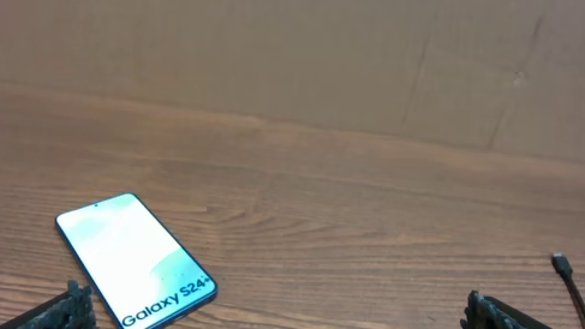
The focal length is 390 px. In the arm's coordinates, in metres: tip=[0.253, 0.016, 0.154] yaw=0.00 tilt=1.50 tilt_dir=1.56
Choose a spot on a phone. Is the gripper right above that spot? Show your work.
Phone: pixel (151, 280)
Going straight down, the gripper lands: below the image
Offset right in the image ≈ -0.080 m
Offset up in the image ≈ 0.153 m
Image right, in the arm's axes = (cos(yaw), sin(yaw)) = (cos(0.00), sin(0.00)) = (1.000, 0.000)
Image up, in the arm's axes = (-sin(yaw), cos(yaw)) = (0.000, 1.000)
Move = offset right · image right + offset up · image up = -0.080 · (1.000, 0.000) + 0.153 · (0.000, 1.000) = (-0.080, 0.153) m
Goal = tip + move = (0.253, 0.016) + (-0.080, 0.153) = (0.173, 0.169) m
Length of the move = √((-0.080)² + 0.153²) = 0.173 m
Lined up (within 0.02 m)? 0.173 ≥ 0.02, so no
